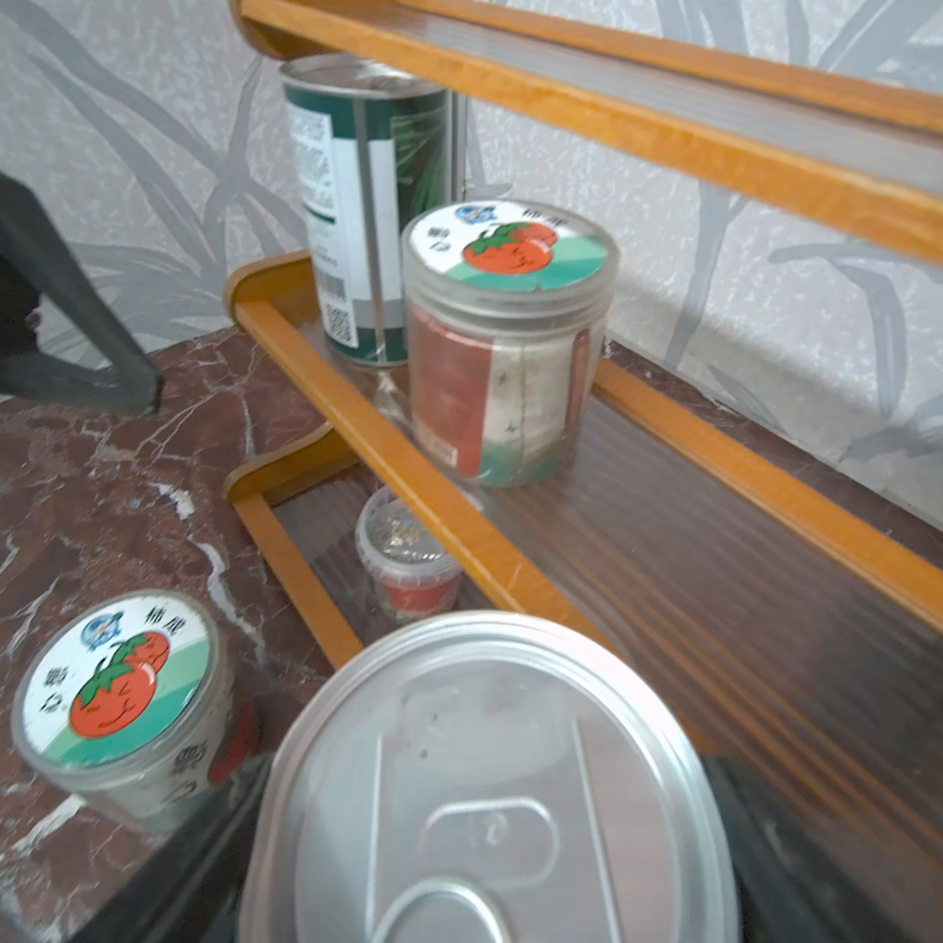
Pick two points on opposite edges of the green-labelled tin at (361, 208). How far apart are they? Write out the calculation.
Real size ≈ 7.0 cm
Endpoints: (306, 217), (451, 195)
Size in pixels = √((451 - 306)² + (217 - 195)²) = 147 px
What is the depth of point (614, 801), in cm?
8.6
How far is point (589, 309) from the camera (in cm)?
19.0
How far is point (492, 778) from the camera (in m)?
0.089
